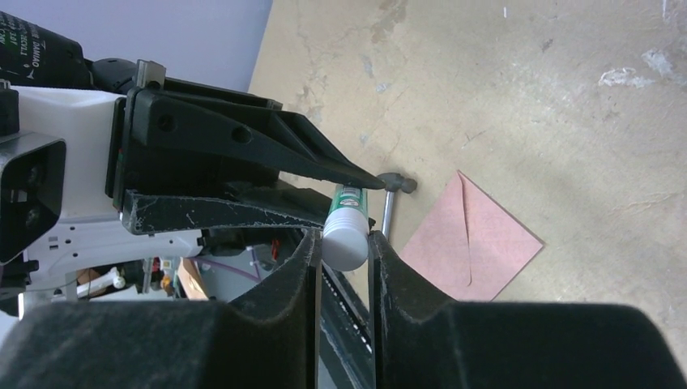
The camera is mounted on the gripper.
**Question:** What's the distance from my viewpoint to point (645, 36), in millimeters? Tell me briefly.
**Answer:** Around 247mm.

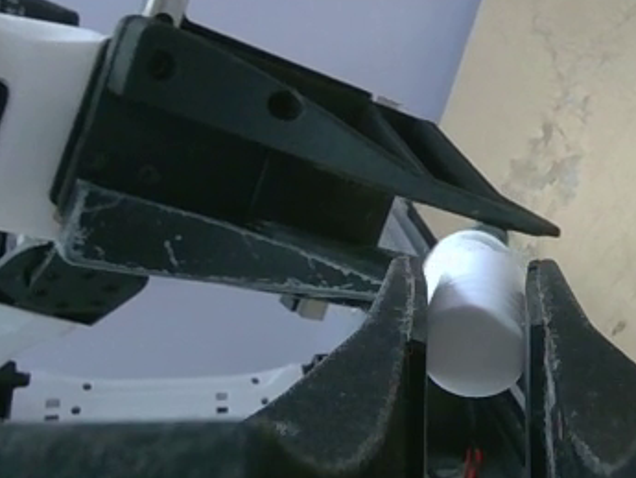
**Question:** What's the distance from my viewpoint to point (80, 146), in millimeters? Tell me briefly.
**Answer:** Around 230mm.

